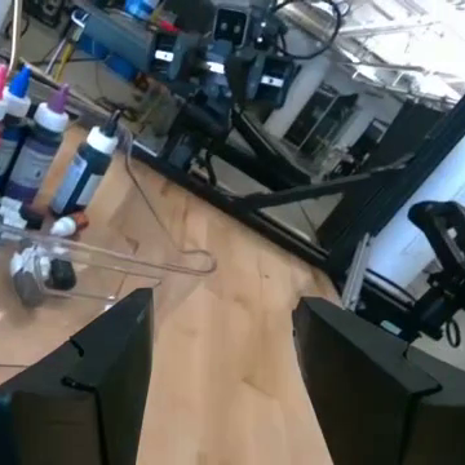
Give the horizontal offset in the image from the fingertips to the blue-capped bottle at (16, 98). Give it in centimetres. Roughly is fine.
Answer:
Left 16 centimetres
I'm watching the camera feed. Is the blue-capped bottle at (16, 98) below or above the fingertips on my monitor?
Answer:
Above
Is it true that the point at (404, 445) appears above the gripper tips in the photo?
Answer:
No
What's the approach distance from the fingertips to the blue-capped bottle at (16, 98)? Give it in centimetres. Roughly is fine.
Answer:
~27 centimetres
